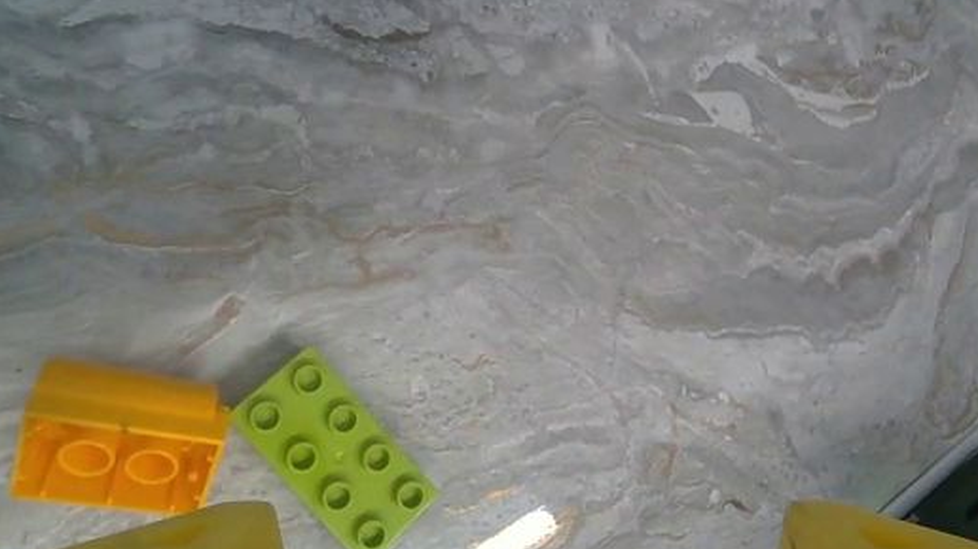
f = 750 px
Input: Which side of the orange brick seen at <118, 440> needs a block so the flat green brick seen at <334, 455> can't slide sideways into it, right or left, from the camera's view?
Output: Right.
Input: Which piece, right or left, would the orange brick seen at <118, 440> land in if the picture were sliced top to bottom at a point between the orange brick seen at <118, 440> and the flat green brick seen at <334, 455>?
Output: Left.
